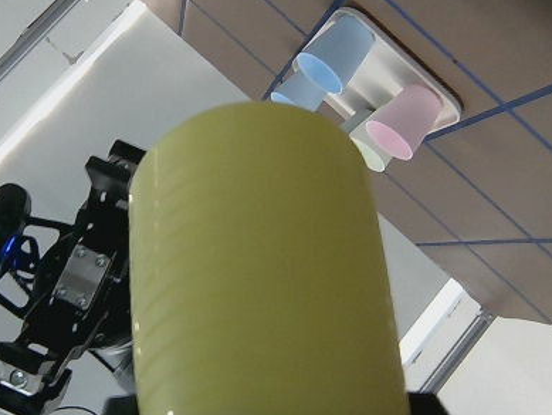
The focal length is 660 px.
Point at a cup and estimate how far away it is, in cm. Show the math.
Location: (400, 124)
Opposite edges: (383, 148), (426, 86)
Size in pixels = √((426 - 383)² + (148 - 86)²) = 75 px
Actual size ≈ 10.0 cm
Depth = focal length × actual size / size in pixels = 660 × 10.0 / 75 = 88.0 cm
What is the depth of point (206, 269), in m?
0.14
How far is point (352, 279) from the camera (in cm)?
14.5
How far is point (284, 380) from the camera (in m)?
0.13
